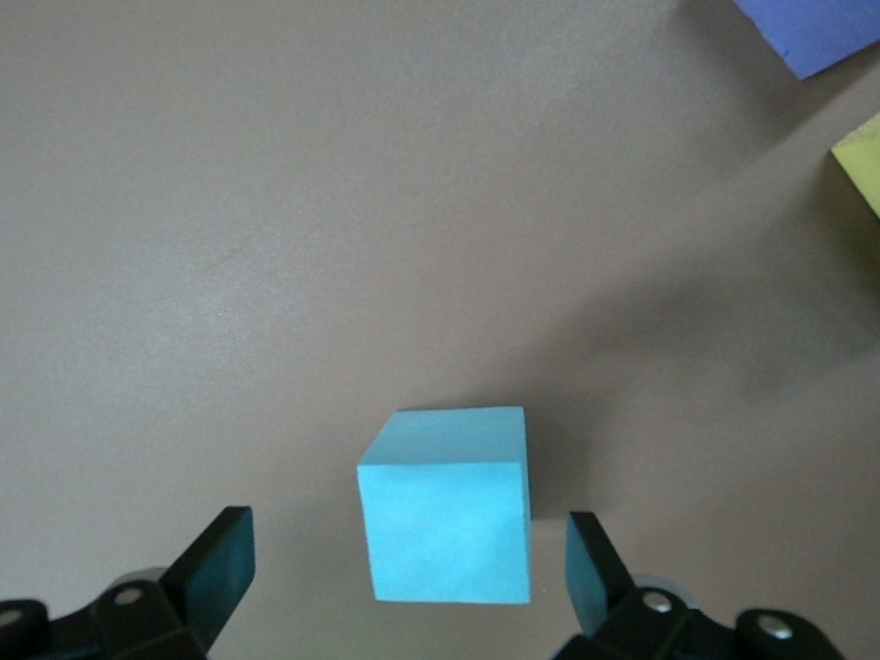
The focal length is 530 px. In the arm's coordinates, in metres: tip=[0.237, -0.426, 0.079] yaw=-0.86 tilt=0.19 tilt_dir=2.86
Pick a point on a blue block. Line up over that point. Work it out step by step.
Blue block: pixel (444, 473)
Going straight down, the gripper lands at: (429, 488)
Offset right in the image ≈ 0.005 m
Offset up in the image ≈ 0.006 m
Image right, in the arm's axes = (cos(yaw), sin(yaw)) = (cos(-0.86), sin(-0.86)) = (0.652, -0.758)
Image up, in the arm's axes = (-sin(yaw), cos(yaw)) = (0.758, 0.652)
Move = offset right · image right + offset up · image up = 0.005 · (0.652, -0.758) + 0.006 · (0.758, 0.652) = (0.008, 0.000) m
Target = tip + move = (0.237, -0.426) + (0.008, 0.000) = (0.245, -0.426) m
Length of the move = √(0.008² + 0.000²) = 0.008 m
Already lined up (within 0.02 m)? 0.008 < 0.02, so yes
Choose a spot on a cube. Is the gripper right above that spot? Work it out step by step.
Cube: pixel (857, 151)
Going straight down, the gripper lands at: (429, 488)
Offset right in the image ≈ 0.154 m
Offset up in the image ≈ 0.118 m
Image right, in the arm's axes = (cos(yaw), sin(yaw)) = (cos(-0.86), sin(-0.86)) = (0.652, -0.758)
Image up, in the arm's axes = (-sin(yaw), cos(yaw)) = (0.758, 0.652)
Move = offset right · image right + offset up · image up = 0.154 · (0.652, -0.758) + 0.118 · (0.758, 0.652) = (0.190, -0.040) m
Target = tip + move = (0.237, -0.426) + (0.190, -0.040) = (0.427, -0.466) m
Length of the move = √(0.190² + (-0.040)²) = 0.194 m
Lined up (within 0.02 m)? 0.194 ≥ 0.02, so no
